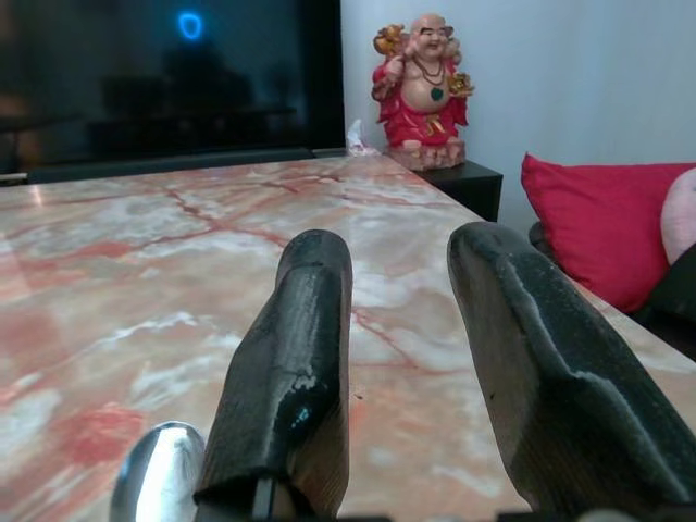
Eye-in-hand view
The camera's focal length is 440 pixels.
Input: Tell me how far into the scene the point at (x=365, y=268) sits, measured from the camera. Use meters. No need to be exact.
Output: 0.40m
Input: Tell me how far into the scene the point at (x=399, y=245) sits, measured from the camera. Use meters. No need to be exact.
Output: 0.44m
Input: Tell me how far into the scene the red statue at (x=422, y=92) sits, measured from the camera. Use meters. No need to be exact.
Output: 1.34m
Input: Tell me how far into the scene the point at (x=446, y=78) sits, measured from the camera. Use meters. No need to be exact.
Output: 1.36m
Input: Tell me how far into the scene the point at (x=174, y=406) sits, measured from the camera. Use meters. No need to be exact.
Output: 0.25m
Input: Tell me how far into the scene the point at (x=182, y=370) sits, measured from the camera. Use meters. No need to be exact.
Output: 0.28m
